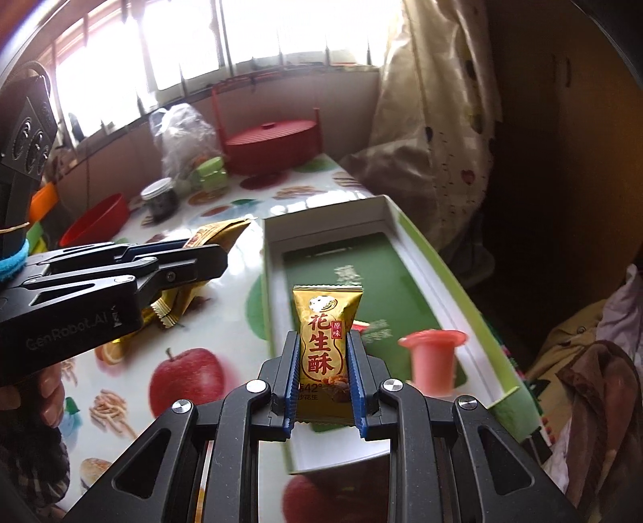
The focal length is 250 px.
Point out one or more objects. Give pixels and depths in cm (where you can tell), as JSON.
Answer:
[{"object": "red bowl", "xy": [97, 221]}, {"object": "golden peanut-crisp packet", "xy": [326, 334], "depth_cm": 11.5}, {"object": "box", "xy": [451, 281], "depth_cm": 18.1}, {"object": "pink jelly cup", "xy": [432, 358], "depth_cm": 13.9}, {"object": "red wrapped sweet", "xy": [362, 326]}]

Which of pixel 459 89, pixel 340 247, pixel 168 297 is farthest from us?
pixel 459 89

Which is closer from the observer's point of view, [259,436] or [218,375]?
[259,436]

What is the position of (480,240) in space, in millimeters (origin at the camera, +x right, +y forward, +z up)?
(491, 640, 102)

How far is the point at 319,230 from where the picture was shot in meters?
0.29

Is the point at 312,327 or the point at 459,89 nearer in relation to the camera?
the point at 312,327

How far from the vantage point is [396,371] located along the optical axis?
0.17m

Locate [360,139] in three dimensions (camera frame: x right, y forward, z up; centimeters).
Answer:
(12.8, 70.7, 43.2)

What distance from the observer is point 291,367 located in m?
0.09

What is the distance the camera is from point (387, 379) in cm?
8.4

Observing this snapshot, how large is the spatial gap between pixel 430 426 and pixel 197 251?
125mm

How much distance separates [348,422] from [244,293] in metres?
0.18

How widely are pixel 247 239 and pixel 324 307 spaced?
0.22 m

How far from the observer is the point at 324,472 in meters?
0.12

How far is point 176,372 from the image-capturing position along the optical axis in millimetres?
185

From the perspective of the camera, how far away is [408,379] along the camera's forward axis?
162 millimetres

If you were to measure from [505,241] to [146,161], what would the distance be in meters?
1.22

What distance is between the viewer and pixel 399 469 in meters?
0.04
